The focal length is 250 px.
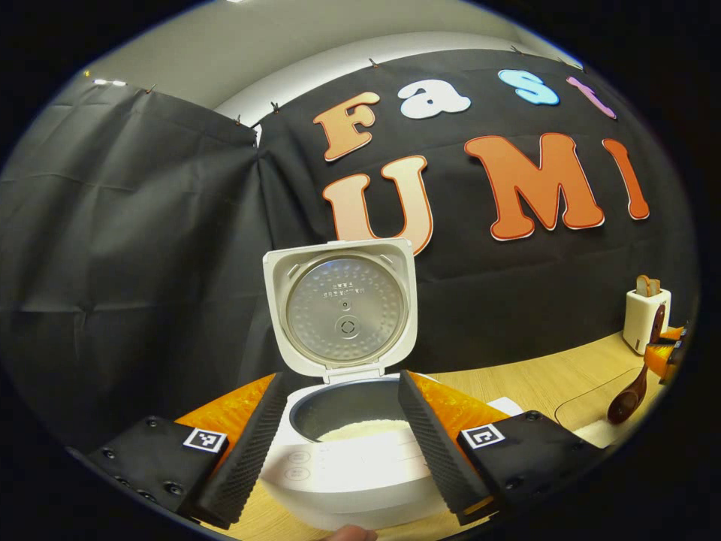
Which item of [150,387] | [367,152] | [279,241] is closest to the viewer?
[150,387]

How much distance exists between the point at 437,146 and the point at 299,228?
1.857ft

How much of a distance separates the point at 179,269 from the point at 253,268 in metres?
0.27

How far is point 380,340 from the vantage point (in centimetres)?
39.1

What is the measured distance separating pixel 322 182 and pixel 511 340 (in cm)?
80.7

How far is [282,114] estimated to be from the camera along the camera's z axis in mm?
890

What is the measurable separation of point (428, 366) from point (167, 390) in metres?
0.75

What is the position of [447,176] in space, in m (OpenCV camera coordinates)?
(0.228, -0.272, 0.546)

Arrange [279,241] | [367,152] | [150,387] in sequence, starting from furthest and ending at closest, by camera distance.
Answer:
[279,241], [367,152], [150,387]

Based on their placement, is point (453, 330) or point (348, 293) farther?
point (453, 330)

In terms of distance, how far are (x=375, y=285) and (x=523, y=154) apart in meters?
0.54

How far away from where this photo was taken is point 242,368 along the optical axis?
0.62 m

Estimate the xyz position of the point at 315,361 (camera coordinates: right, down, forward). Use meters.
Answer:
(-0.073, 0.172, 0.370)

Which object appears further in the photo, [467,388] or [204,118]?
[204,118]

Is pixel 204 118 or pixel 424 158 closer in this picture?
pixel 424 158

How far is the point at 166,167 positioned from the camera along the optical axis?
527mm

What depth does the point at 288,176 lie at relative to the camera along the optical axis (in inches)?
33.33

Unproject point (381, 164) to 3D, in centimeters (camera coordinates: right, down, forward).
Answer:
(6.9, -34.9, 63.4)

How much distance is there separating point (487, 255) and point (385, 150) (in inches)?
17.21

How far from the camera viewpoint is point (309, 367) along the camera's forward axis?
0.36 meters

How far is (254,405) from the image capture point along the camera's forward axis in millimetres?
95

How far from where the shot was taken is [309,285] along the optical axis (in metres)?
0.37

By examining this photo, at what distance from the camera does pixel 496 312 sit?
546 millimetres
